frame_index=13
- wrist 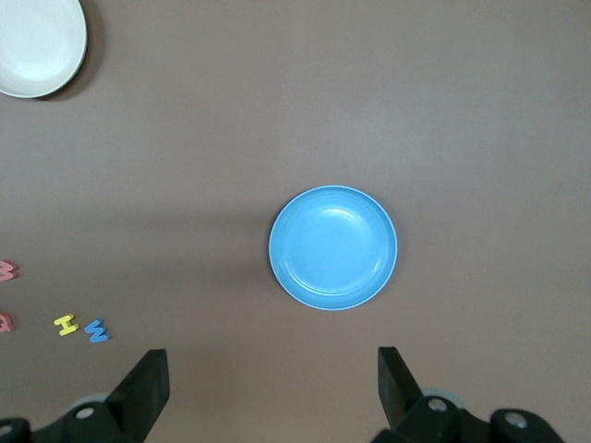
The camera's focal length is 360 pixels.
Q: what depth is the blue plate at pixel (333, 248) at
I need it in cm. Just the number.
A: 57.0
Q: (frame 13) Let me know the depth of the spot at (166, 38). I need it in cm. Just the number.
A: 54.5
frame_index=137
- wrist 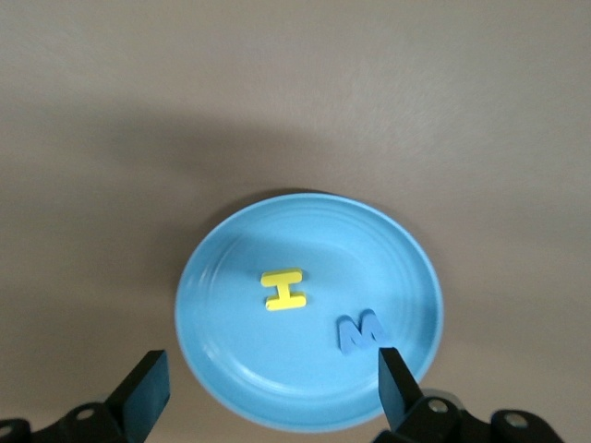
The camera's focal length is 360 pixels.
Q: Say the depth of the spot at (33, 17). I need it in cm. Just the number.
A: 23.8
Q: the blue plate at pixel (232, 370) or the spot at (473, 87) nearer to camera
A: spot at (473, 87)
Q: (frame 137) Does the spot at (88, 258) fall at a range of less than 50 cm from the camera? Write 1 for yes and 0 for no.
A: 1
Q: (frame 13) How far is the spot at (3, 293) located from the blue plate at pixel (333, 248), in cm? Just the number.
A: 57.6
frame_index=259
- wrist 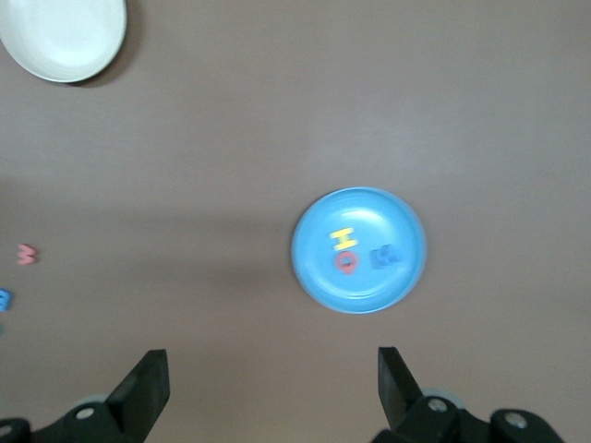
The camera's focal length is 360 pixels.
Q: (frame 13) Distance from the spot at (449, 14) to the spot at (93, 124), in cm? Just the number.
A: 57.4
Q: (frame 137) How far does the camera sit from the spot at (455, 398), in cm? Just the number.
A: 30.9
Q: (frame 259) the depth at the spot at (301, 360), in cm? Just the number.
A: 59.8
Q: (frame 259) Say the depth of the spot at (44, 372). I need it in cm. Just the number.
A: 63.0
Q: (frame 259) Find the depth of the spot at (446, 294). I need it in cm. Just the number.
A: 57.0
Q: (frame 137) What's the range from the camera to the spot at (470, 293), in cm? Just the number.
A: 28.4
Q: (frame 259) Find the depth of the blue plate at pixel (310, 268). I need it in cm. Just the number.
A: 56.5
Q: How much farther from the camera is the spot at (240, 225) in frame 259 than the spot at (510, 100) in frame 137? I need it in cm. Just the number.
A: 33.0
